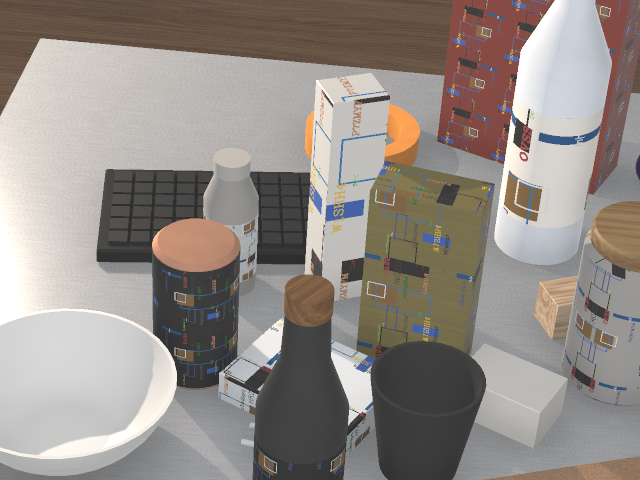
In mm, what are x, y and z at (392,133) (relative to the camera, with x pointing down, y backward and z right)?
(-105, -1521, 71)

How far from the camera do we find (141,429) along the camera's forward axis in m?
1.14

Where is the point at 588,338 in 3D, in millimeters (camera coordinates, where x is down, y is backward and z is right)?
(76, -1187, 206)

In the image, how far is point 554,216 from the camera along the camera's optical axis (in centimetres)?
133.2

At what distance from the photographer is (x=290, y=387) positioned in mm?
955

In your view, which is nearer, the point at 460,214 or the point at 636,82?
the point at 460,214

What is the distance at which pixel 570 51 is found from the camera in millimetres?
1250

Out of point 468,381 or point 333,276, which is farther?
point 333,276

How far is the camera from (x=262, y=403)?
0.97m

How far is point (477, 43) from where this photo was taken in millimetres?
1442

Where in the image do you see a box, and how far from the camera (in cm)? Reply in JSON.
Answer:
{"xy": [344, 177], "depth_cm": 123.1}

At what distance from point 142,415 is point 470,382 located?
0.24m

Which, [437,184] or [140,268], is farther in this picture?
[140,268]

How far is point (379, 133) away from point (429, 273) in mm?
124

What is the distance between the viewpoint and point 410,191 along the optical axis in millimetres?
1148

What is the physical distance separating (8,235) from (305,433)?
1.610ft

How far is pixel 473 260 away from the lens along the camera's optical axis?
1.16 meters

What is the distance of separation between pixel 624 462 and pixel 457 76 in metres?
0.50
